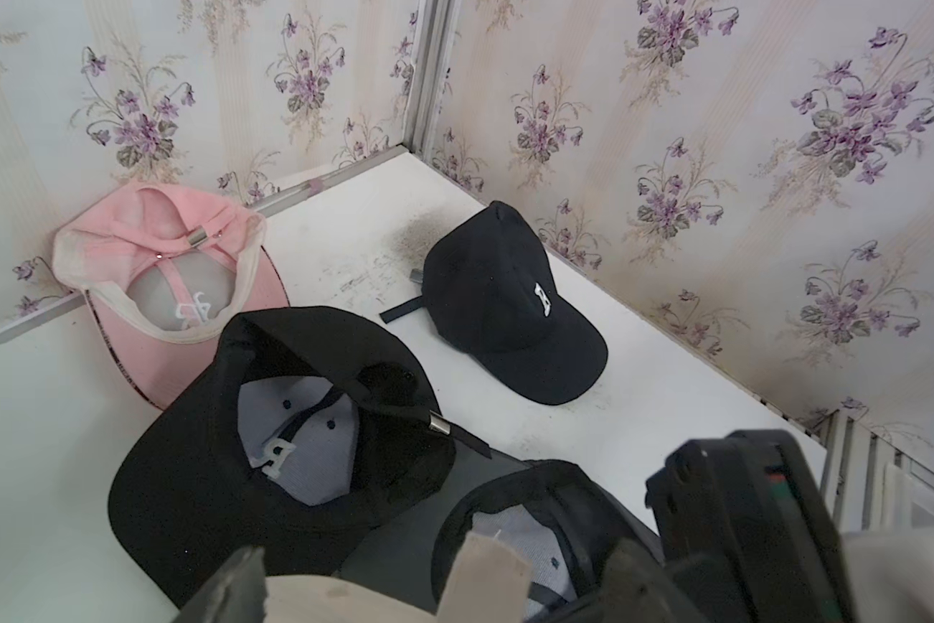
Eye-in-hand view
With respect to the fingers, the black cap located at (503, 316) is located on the right.
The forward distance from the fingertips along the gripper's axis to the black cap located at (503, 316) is 40.4 cm.
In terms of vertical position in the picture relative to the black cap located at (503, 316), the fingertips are further down.
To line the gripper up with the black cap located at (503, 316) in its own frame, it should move 7.0 cm right and 17.3 cm down.
